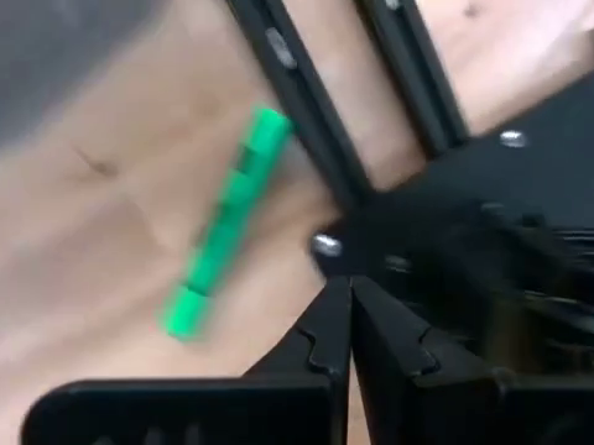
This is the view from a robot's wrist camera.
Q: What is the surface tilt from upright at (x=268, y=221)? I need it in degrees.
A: Approx. 90°
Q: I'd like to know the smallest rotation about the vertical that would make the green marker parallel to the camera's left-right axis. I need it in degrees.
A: Approx. 64°
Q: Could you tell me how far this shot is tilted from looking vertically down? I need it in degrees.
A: Approx. 13°
